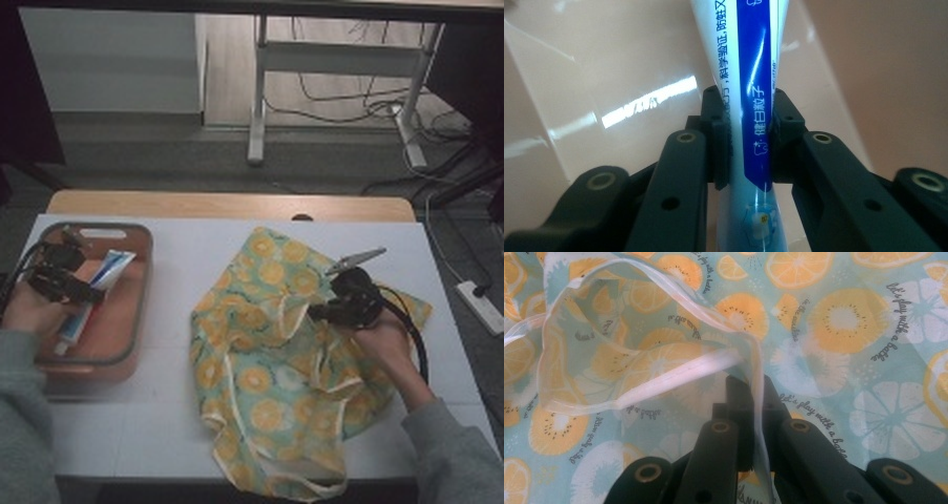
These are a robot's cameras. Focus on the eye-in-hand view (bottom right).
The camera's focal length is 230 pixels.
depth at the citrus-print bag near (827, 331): 5.6 inches
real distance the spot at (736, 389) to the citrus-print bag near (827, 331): 3.3 inches
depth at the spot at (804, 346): 5.7 inches
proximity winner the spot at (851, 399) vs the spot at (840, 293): the spot at (851, 399)
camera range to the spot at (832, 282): 6.1 inches
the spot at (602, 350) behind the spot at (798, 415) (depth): 1.2 inches
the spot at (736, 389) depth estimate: 3.6 inches
